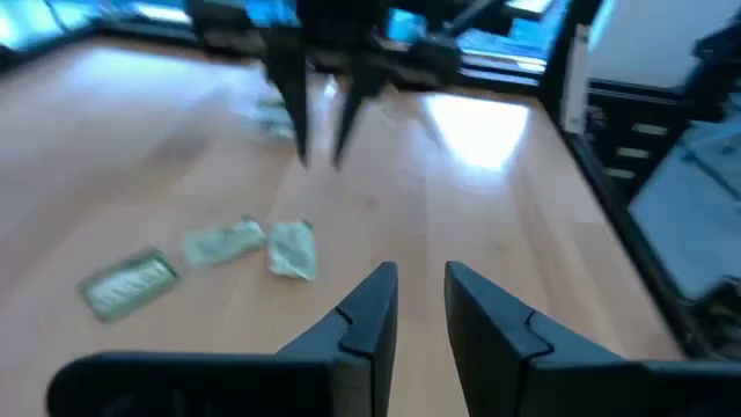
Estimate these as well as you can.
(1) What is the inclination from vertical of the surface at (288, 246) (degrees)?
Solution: 88
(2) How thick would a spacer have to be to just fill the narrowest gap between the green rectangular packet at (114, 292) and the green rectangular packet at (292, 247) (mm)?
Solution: 65
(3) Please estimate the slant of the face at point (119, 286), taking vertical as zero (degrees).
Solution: 88
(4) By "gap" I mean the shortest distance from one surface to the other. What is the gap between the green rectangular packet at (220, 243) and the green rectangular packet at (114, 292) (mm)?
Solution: 13
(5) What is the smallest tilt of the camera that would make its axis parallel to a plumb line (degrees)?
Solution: 49
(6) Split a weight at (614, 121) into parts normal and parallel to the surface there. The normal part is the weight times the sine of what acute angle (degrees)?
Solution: 4
